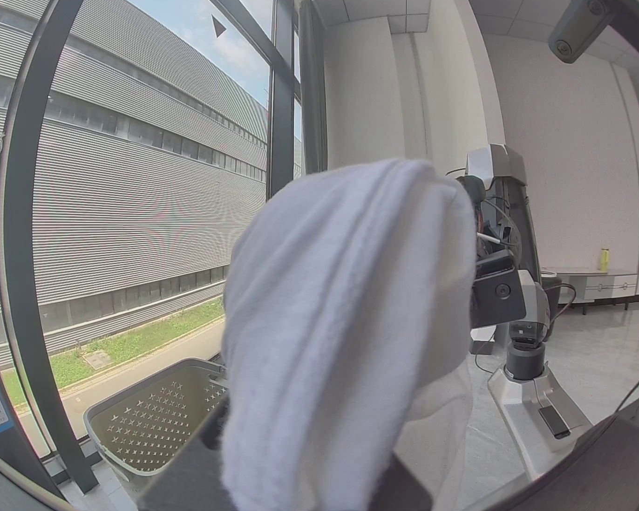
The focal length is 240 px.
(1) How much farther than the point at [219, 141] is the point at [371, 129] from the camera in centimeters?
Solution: Something like 87cm.
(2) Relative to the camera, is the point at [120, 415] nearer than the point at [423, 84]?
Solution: yep
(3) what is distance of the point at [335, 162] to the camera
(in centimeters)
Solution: Maybe 197cm.
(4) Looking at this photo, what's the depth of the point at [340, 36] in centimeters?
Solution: Its depth is about 178cm.
